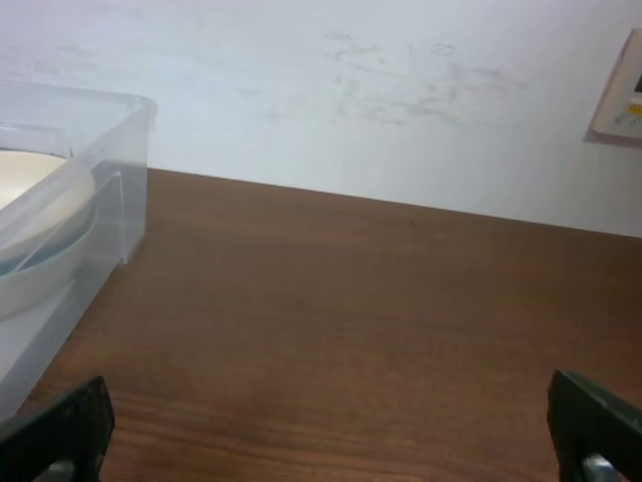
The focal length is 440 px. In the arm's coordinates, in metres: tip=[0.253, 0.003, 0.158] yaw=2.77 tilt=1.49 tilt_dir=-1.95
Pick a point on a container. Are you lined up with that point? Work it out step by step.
Container: at (78, 122)
Spot straight below the gripper: below the picture
Gap right in the picture ~ -0.231 m
Gap up in the picture ~ 0.354 m
Picture right, in the arm's axes = (cos(yaw), sin(yaw)) = (cos(2.77), sin(2.77)) = (-0.932, 0.363)
Picture up, in the arm's axes = (-sin(yaw), cos(yaw)) = (-0.363, -0.932)
Move = gap right * picture right + gap up * picture up = -0.231 * (-0.932, 0.363) + 0.354 * (-0.363, -0.932) = (0.087, -0.414) m
New position = tip + move = (0.253, 0.003) + (0.087, -0.414) = (0.340, -0.411) m
Length of the move = sqrt(0.087**2 + (-0.414)**2) = 0.423 m
Lined up (within 0.02 m)? 0.423 >= 0.02, so no
